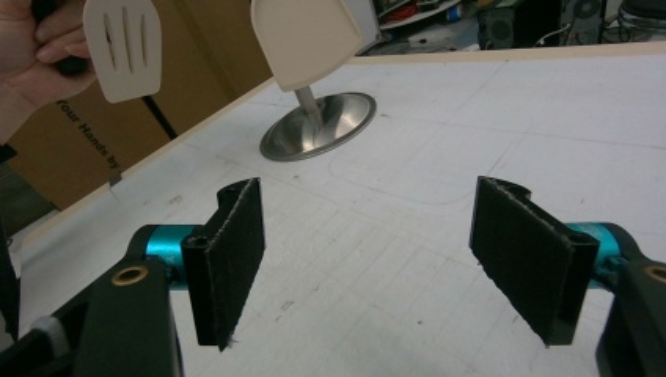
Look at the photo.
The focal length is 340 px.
Query: Figure out whether the point at (76,84) or the point at (494,335) is nearer the camera. Reply in plain English.
Result: Of the point at (494,335) and the point at (76,84), nearest the camera position is the point at (494,335).
Query: Pick the nearer of the point at (406,277) and the point at (472,47). Reply in plain English.
Result: Between the point at (406,277) and the point at (472,47), the one closer to the camera is the point at (406,277).
Query: For this photo, is the point at (478,288) or the point at (464,25) closer to the camera? Reply in plain English.
Result: Of the point at (478,288) and the point at (464,25), nearest the camera position is the point at (478,288).
Query: How far off is the point at (426,173) from whoever took this picture? Round it. Reply in plain English.
Result: The distance between the lens and the point at (426,173) is 27 cm.
